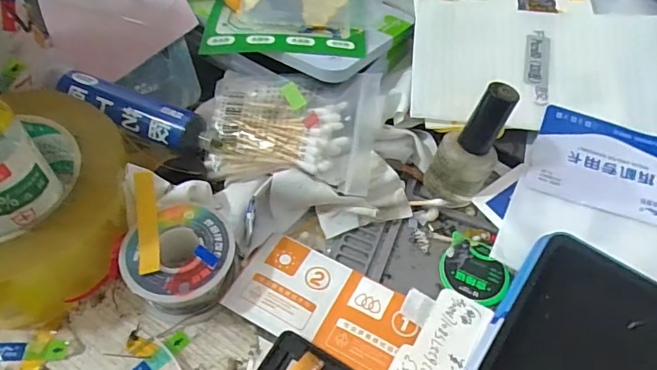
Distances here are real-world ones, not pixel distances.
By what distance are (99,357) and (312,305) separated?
0.11m

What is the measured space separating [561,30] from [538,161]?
0.09 meters

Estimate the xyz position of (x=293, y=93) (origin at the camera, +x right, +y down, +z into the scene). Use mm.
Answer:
(-20, -54, 278)

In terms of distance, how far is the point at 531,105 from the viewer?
0.935 feet

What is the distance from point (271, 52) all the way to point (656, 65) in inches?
9.27

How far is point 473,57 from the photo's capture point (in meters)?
0.29

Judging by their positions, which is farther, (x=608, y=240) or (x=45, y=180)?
(x=608, y=240)

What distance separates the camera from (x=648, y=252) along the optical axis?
0.25m

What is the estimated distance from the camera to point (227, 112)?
285mm

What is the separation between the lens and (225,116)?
0.28 m

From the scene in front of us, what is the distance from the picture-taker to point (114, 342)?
0.766ft

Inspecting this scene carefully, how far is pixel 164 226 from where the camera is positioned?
0.24m

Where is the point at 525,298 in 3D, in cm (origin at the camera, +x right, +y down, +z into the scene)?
(9.4, 5.4, 22.5)

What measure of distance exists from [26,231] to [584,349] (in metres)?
0.27

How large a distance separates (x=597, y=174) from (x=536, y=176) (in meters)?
0.03

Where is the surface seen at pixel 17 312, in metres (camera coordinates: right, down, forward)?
(-0.154, 0.063, 0.235)

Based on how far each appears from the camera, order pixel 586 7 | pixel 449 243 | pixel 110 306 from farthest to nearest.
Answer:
1. pixel 586 7
2. pixel 449 243
3. pixel 110 306

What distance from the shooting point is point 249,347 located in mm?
236

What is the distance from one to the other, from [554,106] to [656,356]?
143 millimetres

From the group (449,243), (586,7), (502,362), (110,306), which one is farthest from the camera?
(586,7)

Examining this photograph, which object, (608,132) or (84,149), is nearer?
(84,149)

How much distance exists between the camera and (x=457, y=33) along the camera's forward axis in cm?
30.0

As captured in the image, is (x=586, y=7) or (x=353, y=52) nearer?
(x=353, y=52)
